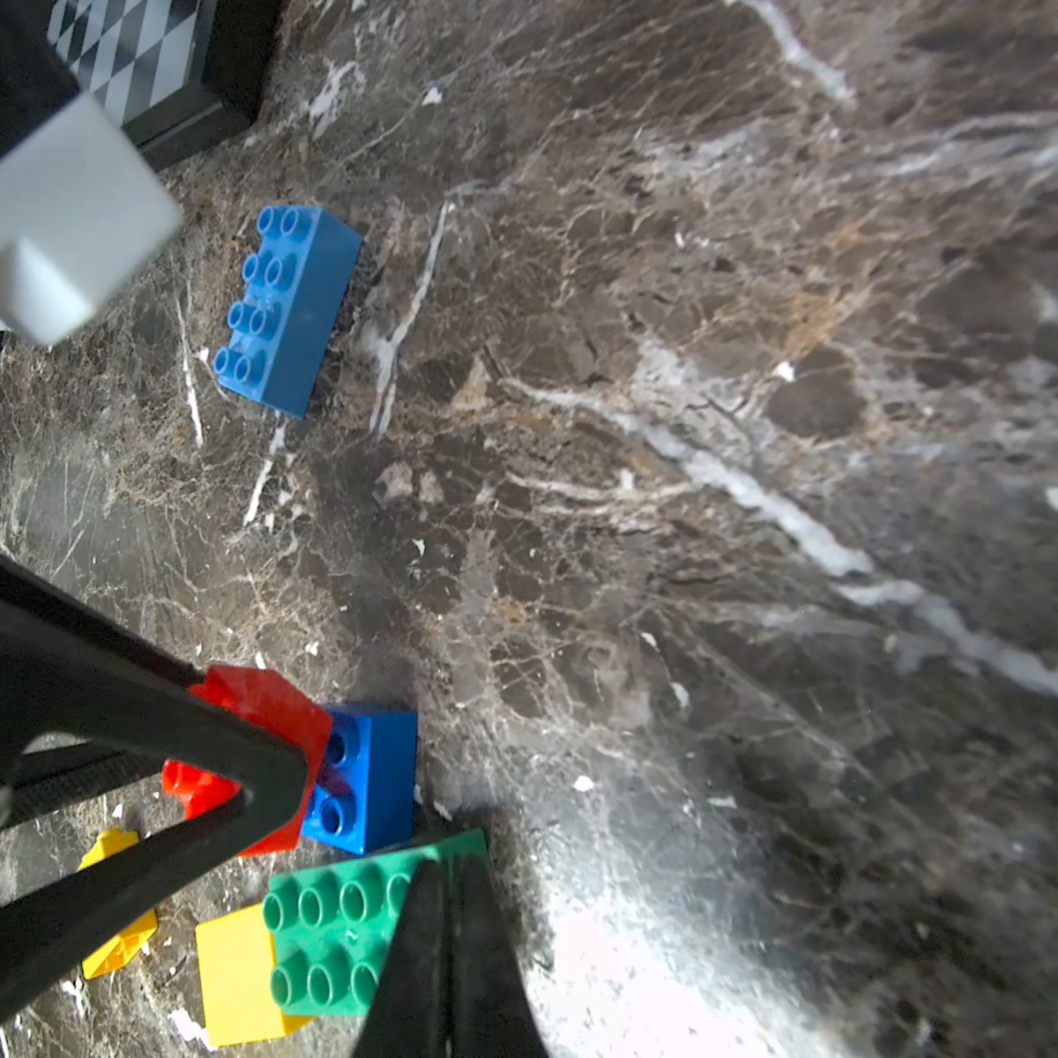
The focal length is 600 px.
Input: Reading the photo as a north-up map, which of the yellow brick at (235, 942) or the blue brick at (301, 270) would you reach first when walking in from its southern edge?
(A) the yellow brick (B) the blue brick
Output: A
Input: If the yellow brick at (235, 942) slid sideways at a constant speed, which way, left or right, would get it out of the photo later?
(A) left (B) right
Output: B
